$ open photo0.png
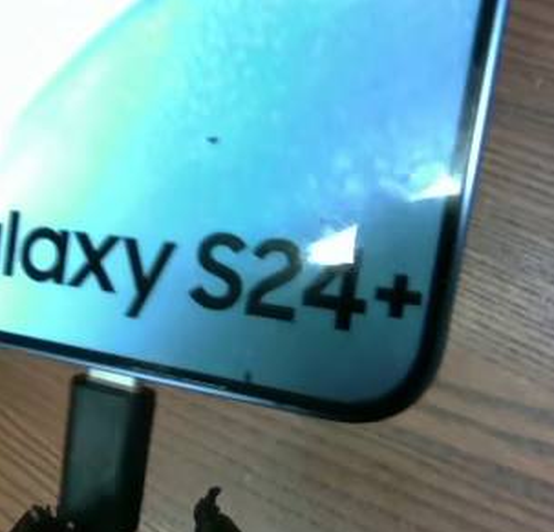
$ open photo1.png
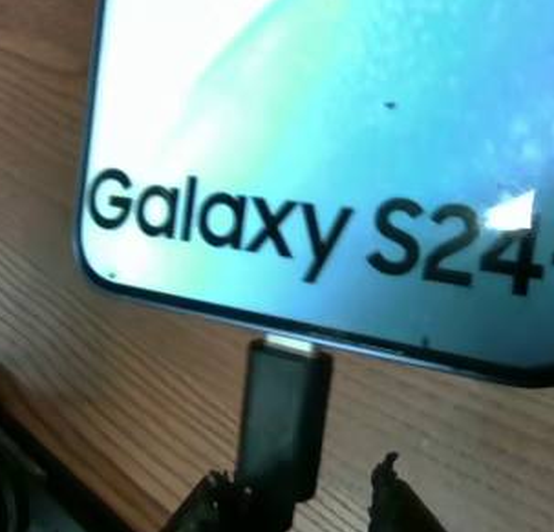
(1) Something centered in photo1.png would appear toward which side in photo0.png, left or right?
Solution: left
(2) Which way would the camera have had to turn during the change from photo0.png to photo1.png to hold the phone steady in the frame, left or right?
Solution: right
